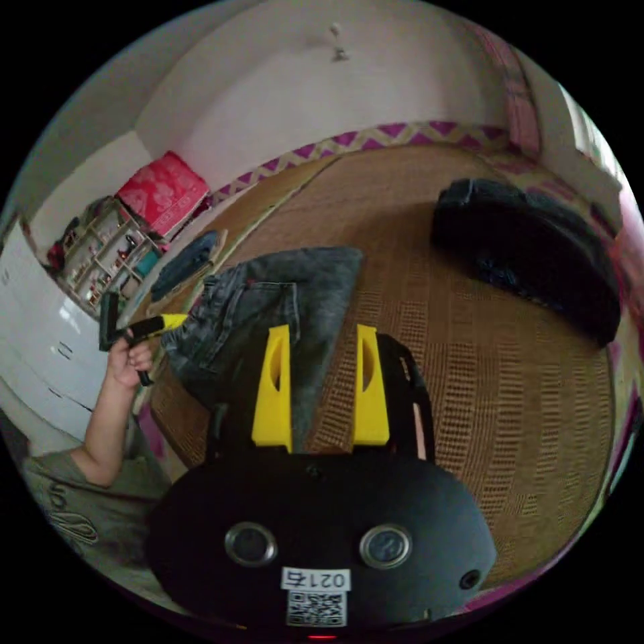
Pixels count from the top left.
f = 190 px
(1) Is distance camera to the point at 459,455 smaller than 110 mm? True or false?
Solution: false
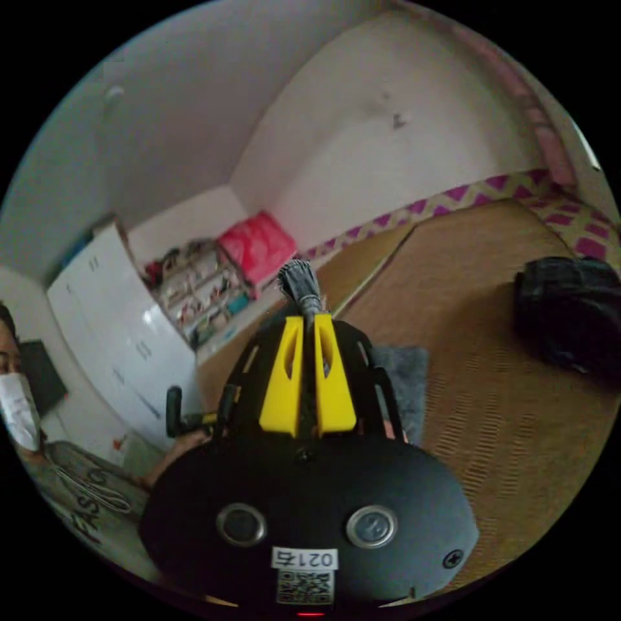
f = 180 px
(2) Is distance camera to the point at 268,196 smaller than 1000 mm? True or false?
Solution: false
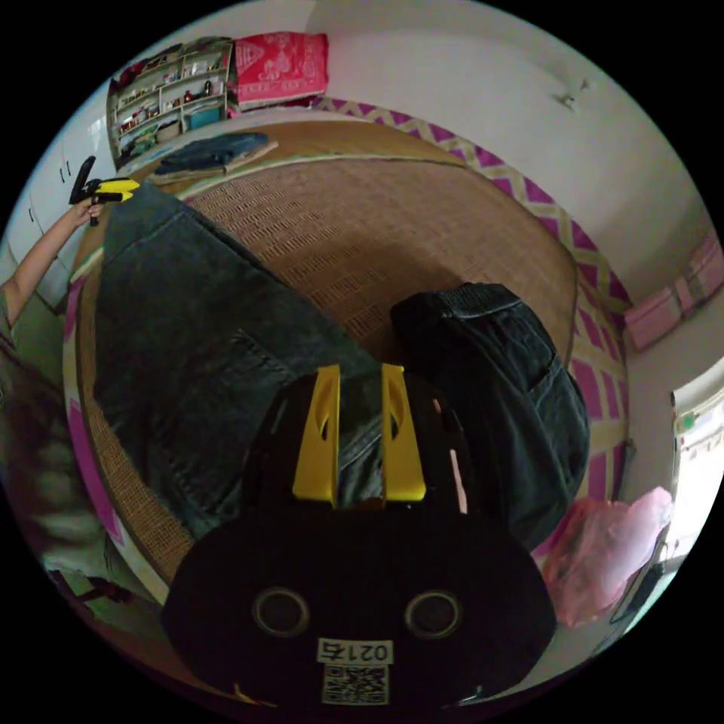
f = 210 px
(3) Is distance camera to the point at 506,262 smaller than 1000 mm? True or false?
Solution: true
